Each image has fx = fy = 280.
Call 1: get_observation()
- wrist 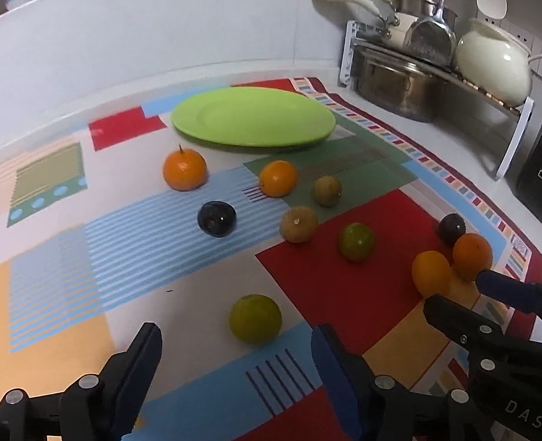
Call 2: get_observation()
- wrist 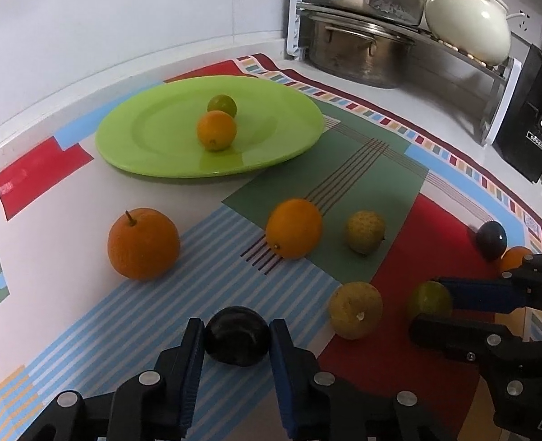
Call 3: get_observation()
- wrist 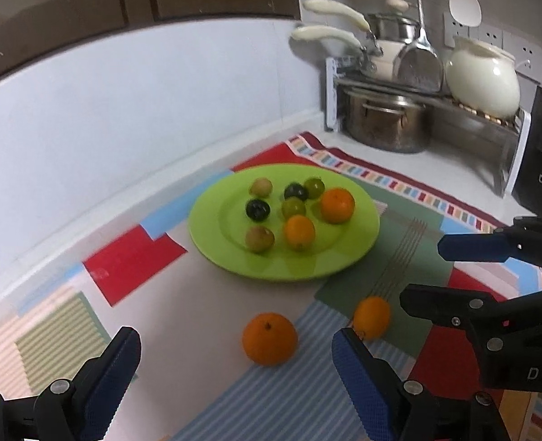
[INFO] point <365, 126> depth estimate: 492 millimeters
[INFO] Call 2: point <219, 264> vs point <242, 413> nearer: point <242, 413>
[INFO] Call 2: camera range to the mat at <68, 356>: 103 millimeters
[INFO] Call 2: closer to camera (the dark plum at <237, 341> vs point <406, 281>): the dark plum at <237, 341>
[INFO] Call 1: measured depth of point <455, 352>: 149 millimeters
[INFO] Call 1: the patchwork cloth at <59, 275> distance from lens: 163 millimeters
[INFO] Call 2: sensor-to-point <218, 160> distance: 200 millimeters
